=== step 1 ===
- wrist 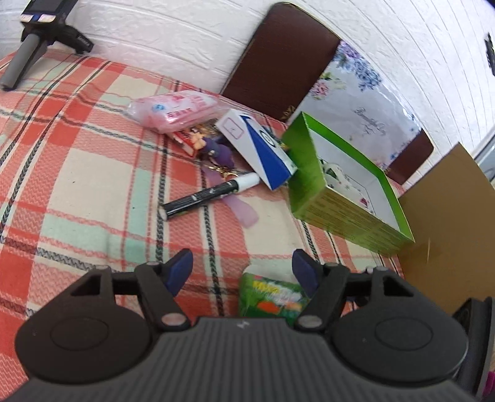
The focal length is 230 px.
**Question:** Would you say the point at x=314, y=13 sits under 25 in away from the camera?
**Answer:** yes

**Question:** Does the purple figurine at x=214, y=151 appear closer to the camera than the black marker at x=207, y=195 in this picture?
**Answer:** no

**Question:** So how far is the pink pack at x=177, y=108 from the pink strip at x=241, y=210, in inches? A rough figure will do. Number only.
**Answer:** 6

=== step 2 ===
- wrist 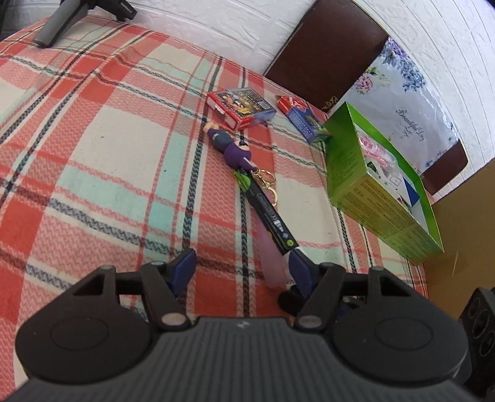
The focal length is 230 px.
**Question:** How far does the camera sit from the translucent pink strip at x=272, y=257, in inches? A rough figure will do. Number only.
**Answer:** 7

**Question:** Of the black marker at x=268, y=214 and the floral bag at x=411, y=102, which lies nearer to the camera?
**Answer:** black marker

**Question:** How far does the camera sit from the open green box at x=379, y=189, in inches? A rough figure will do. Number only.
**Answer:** 10

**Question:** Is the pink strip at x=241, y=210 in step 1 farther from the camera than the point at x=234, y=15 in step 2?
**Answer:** no

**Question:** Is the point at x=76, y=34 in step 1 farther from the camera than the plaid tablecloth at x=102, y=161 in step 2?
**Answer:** yes

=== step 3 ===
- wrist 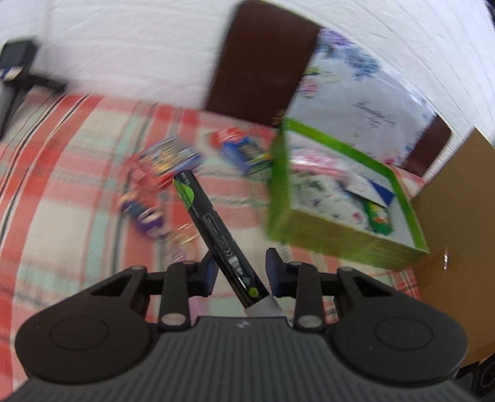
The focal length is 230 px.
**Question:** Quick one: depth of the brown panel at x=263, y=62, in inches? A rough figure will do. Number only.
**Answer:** 15

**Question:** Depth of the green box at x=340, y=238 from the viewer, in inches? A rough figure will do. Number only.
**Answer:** 10

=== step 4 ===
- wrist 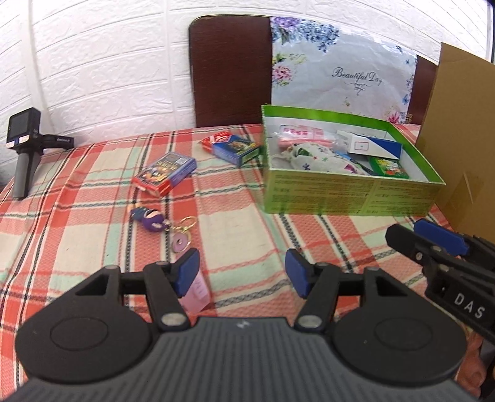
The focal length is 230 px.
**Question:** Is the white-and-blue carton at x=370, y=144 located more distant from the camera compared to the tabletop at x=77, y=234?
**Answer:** yes

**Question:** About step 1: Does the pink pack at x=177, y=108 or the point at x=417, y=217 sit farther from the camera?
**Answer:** point at x=417, y=217

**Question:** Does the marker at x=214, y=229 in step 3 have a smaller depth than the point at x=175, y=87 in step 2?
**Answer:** yes

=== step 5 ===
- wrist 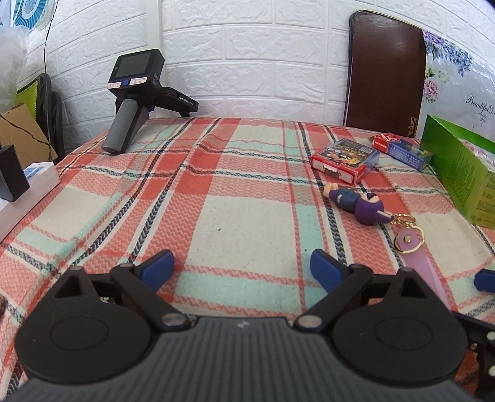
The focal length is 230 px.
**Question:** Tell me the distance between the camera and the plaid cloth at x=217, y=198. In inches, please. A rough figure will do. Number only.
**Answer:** 8

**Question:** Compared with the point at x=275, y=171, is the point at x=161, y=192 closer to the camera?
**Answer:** yes

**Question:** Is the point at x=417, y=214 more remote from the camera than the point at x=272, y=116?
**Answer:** no

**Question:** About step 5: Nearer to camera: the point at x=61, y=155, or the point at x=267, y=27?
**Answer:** point at x=267, y=27

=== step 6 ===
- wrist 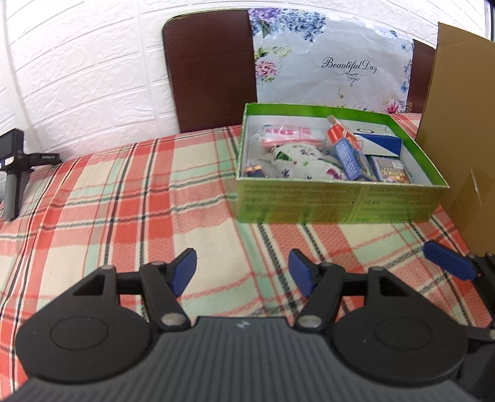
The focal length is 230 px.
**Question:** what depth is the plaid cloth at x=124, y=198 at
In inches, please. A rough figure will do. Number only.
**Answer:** 13

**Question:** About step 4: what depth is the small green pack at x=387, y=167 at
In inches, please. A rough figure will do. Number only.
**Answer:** 14

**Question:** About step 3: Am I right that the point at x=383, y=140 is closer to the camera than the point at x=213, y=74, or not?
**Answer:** no

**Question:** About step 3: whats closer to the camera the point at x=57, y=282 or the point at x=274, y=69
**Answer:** point at x=57, y=282

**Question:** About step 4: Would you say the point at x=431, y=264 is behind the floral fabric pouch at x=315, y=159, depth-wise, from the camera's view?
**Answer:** no

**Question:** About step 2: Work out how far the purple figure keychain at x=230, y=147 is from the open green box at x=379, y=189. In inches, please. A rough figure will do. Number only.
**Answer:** 7

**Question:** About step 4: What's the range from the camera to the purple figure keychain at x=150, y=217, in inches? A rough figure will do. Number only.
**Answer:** 10

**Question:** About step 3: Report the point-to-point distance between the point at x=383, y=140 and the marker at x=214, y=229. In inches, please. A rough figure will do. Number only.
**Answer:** 25

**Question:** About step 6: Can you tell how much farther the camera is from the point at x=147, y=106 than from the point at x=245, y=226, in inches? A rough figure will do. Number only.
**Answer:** 6

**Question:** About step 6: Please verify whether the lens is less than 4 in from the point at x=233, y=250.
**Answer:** no

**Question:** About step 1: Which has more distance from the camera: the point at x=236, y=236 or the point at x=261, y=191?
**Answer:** point at x=261, y=191

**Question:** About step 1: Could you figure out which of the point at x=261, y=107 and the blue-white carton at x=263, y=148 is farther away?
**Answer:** point at x=261, y=107

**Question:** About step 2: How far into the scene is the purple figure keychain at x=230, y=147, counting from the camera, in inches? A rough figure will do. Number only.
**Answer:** 9

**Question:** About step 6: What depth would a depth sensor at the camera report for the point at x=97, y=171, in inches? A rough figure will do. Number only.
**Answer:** 15

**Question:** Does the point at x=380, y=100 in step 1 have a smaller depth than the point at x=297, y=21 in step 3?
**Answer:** no

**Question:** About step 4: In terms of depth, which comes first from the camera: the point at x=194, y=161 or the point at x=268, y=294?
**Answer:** point at x=268, y=294

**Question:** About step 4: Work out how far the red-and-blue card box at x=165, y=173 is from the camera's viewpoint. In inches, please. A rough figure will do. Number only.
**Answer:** 13

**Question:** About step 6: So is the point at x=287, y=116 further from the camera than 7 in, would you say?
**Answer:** yes

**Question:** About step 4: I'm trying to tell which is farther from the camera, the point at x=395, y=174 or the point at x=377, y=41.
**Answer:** point at x=377, y=41

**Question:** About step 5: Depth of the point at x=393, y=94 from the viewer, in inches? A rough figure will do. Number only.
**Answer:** 14

